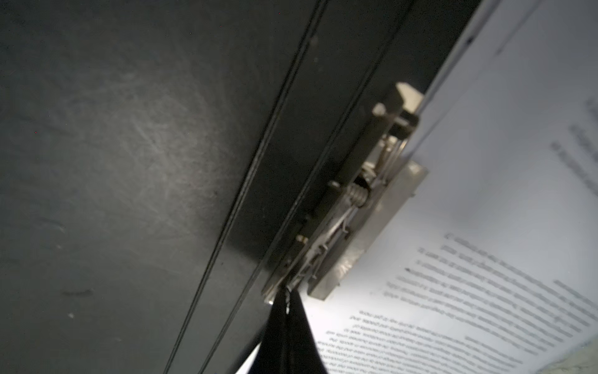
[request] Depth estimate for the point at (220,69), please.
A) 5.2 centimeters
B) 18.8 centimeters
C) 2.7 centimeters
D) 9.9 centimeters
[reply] A)
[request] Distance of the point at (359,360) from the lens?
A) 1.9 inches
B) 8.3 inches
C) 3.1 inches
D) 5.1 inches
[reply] D)
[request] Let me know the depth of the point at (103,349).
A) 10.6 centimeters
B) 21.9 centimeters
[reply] A)
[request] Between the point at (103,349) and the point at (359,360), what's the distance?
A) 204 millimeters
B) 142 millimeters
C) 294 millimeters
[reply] B)
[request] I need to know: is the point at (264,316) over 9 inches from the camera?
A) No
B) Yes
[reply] A)
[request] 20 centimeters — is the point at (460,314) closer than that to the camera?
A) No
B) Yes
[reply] B)
